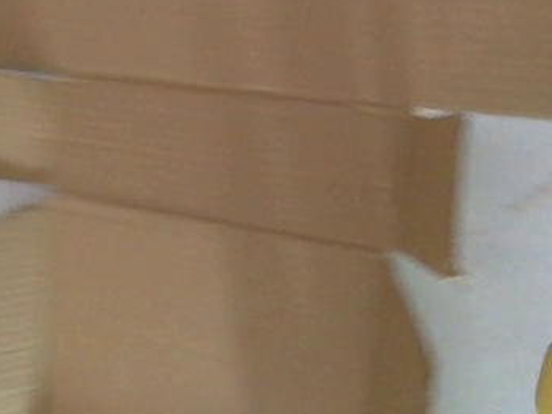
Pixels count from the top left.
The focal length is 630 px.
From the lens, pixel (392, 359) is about 22.2 centimetres away.
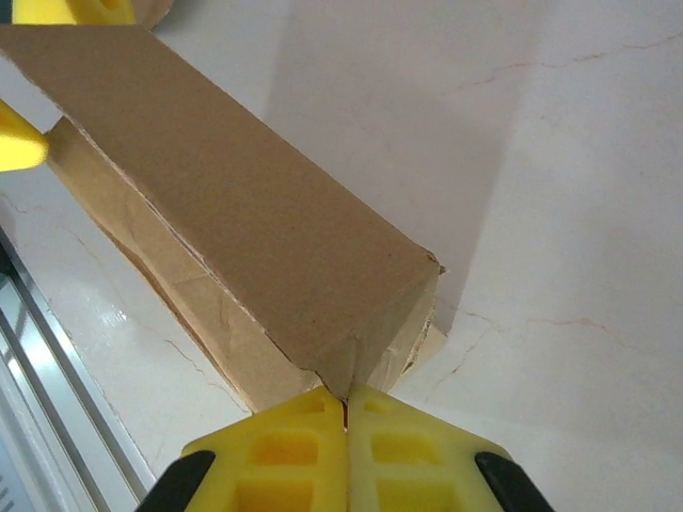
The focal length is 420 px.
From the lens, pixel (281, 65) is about 32.6 centimetres away.
